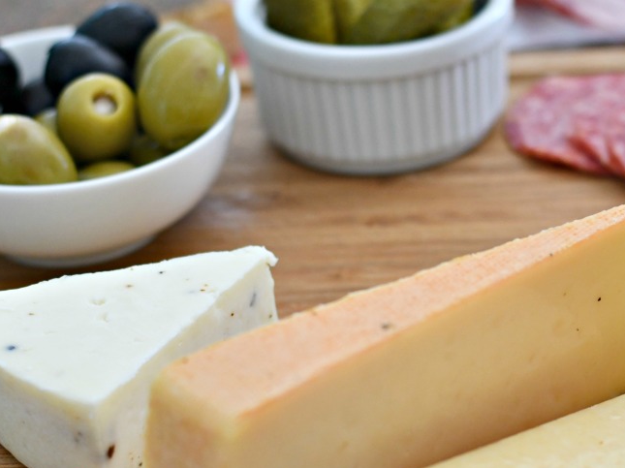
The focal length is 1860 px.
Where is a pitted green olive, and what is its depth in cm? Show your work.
Position in the image: (97, 117)
Edge pixels: (92, 161), (101, 74)
Span in the image = sqrt((101 - 92)**2 + (161 - 74)**2) = 87 px
Real span ~ 2.4 cm
Distance from the camera = focal length * real span / span in the image = 1860 * 2.4 / 87 = 51.3 cm
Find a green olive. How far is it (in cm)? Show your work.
Position in the image: (183, 89)
Edge pixels: (159, 144), (208, 35)
Span in the image = sqrt((208 - 159)**2 + (144 - 35)**2) = 120 px
Real span ~ 3.4 cm
Distance from the camera = focal length * real span / span in the image = 1860 * 3.4 / 120 = 52.7 cm
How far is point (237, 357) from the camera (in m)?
0.415
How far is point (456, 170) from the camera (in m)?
0.573
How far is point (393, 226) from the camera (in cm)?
54.5
